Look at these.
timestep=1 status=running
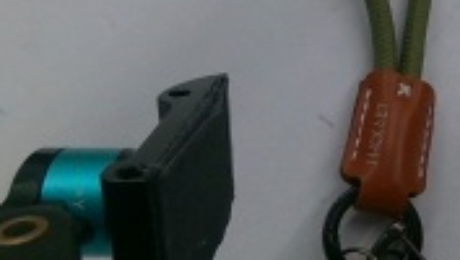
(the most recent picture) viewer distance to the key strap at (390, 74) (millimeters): 155
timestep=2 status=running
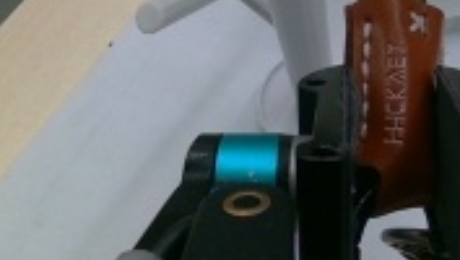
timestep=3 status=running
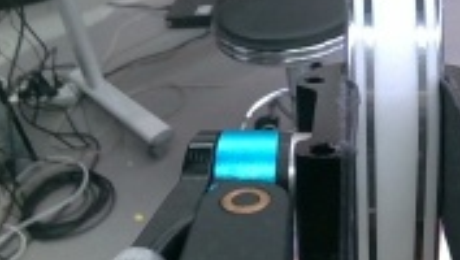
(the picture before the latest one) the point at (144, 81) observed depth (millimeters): 312
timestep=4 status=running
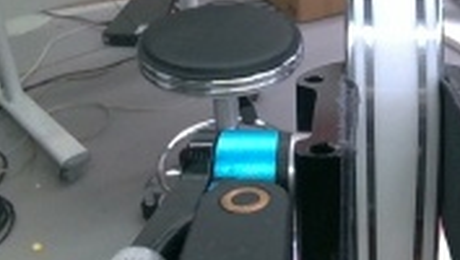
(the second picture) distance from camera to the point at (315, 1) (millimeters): 176
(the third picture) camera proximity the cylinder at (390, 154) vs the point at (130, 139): cylinder at (390, 154)
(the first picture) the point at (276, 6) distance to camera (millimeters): 178
